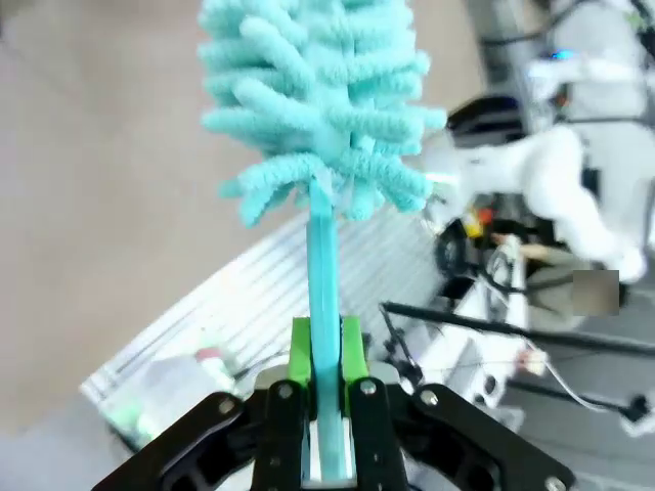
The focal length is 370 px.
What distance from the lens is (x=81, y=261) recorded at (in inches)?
13.45

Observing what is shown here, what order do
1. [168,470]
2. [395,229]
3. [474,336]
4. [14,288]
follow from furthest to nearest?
[474,336]
[395,229]
[14,288]
[168,470]

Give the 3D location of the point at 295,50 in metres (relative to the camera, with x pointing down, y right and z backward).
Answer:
(-0.060, -0.010, -0.100)

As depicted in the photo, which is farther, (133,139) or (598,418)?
(598,418)

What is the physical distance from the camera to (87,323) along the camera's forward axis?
349 millimetres

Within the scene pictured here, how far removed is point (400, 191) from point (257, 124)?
5.1 centimetres

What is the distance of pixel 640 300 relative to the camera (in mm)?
2472

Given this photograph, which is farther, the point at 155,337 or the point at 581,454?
the point at 581,454

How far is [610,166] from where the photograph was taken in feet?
8.047

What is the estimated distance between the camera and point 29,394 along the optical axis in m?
0.298

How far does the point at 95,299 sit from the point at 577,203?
90.4cm

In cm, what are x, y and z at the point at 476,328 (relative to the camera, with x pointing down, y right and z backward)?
(13.4, 25.4, -59.5)

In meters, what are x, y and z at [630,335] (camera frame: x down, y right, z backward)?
(0.687, 2.476, -2.264)

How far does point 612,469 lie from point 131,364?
2.666 m

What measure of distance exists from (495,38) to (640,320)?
2590 mm

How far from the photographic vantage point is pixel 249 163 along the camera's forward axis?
0.468 m

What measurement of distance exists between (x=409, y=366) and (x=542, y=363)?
696 mm

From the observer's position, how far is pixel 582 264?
1797 millimetres

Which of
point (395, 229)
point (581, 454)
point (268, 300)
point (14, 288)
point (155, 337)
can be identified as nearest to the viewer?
point (14, 288)

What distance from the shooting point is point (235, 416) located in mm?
98

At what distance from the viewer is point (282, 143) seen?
0.112 meters

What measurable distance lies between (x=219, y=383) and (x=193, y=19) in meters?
0.534

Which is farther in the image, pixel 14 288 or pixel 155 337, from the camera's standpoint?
pixel 155 337
